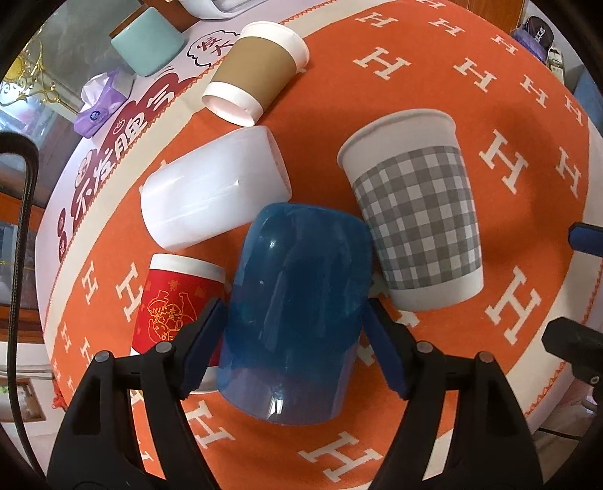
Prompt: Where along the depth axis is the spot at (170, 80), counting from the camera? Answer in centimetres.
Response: Estimated at 27 centimetres.

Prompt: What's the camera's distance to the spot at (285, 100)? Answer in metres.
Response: 0.19 metres from the camera.

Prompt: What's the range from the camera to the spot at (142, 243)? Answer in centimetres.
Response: About 20 centimetres from the camera.

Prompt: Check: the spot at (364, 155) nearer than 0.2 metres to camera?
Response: yes

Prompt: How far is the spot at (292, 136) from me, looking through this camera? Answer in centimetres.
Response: That's 18 centimetres.

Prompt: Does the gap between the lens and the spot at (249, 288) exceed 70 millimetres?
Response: yes

